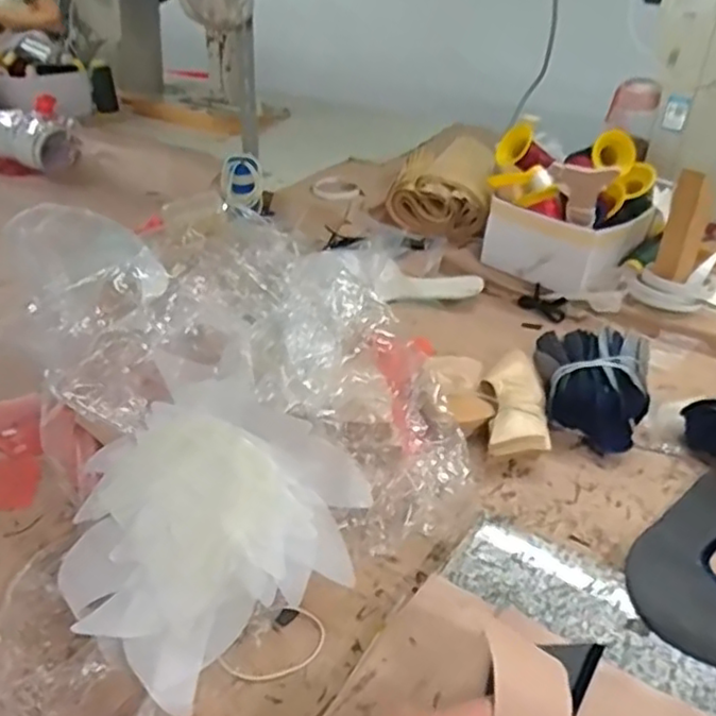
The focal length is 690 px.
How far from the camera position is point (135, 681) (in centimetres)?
44.7

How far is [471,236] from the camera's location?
3.334 ft

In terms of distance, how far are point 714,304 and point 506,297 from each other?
0.254 metres

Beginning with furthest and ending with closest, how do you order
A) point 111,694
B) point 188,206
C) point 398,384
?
1. point 188,206
2. point 398,384
3. point 111,694

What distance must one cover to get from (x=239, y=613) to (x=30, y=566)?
16.9cm

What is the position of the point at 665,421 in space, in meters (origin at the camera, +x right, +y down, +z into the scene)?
(0.314, 0.065, 0.702)

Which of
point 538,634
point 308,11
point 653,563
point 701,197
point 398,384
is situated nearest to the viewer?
point 538,634

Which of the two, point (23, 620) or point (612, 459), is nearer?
point (23, 620)

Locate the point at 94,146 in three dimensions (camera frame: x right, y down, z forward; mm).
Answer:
(-503, -404, 1310)

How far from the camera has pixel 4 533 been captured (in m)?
0.567

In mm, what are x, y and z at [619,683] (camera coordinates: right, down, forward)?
(174, 216, 456)

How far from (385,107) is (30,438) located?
120.4cm

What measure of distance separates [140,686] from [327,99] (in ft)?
4.476

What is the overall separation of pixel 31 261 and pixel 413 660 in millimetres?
531

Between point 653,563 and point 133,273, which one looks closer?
point 653,563

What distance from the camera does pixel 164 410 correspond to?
1.943 ft

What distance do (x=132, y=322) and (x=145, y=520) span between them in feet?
0.652

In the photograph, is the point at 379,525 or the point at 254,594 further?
the point at 379,525

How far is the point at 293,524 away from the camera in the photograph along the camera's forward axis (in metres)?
0.529

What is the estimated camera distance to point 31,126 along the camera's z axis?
124.6 centimetres

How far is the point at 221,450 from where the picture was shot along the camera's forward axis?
1.849ft

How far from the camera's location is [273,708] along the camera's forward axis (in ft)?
1.508

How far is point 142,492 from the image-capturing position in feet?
1.756
